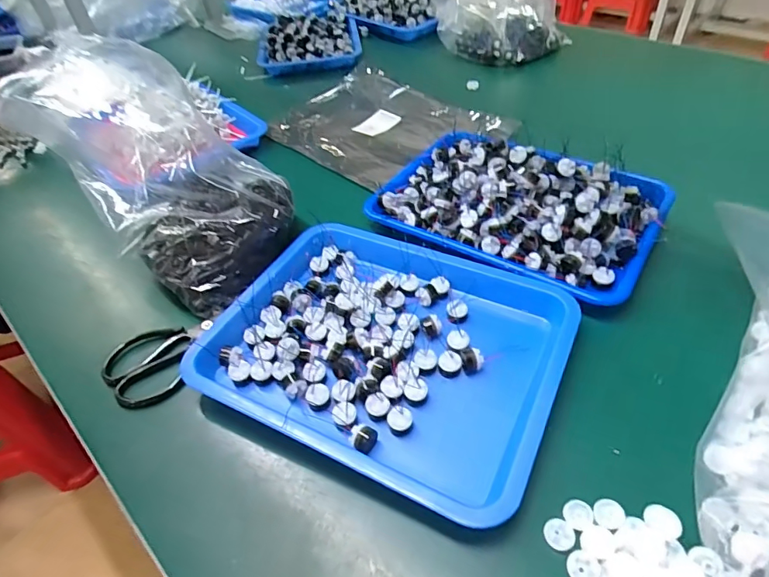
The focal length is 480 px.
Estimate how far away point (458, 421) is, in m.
0.440
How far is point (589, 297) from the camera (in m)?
0.565
